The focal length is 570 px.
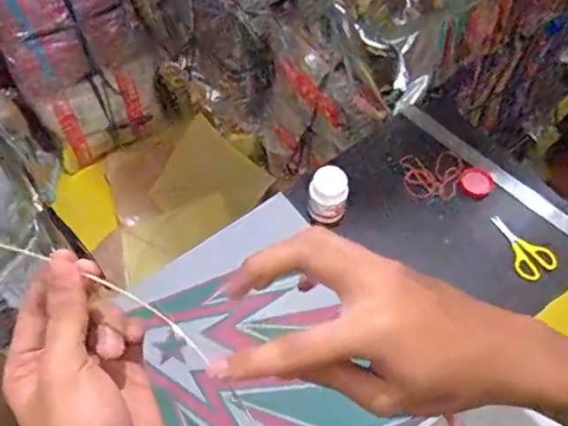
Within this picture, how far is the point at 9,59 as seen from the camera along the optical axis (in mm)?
1525

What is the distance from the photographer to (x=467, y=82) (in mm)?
1170

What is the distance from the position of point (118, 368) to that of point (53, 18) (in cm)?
143.2

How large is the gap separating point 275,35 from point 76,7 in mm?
691

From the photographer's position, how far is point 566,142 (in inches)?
62.99

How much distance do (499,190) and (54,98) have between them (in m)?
1.27

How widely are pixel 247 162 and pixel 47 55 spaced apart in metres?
0.62

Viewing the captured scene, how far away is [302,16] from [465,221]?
54.0cm

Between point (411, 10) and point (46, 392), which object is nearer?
point (46, 392)

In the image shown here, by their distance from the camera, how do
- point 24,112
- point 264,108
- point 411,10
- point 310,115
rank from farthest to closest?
point 24,112 → point 264,108 → point 310,115 → point 411,10

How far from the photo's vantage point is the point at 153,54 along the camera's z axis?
176.1 centimetres

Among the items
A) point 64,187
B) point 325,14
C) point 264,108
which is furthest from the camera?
point 64,187

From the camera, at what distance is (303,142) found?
4.472 ft

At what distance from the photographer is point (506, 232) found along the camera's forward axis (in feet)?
2.93

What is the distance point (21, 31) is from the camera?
147.9cm

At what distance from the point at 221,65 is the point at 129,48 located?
391mm

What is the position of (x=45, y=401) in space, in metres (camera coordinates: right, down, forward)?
(-0.117, 0.093, 0.279)

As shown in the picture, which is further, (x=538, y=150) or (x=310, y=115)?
(x=538, y=150)

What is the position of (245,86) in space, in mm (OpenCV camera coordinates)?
(-100, -330, 1474)

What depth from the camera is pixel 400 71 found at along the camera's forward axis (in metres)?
1.02

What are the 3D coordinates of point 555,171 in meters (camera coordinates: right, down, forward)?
(0.794, -0.120, 1.656)

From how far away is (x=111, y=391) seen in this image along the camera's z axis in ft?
0.96

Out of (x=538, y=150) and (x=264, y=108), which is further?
(x=538, y=150)
